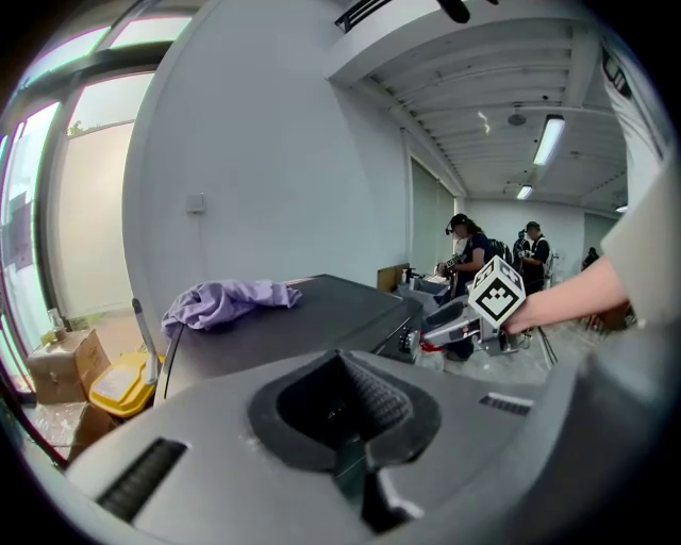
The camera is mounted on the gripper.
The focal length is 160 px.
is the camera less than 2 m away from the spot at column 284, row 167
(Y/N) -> Y
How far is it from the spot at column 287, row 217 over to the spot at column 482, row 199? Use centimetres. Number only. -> 506
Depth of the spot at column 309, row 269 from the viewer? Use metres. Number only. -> 1.01
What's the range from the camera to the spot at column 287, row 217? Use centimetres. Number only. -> 86
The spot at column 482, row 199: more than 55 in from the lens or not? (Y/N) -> Y
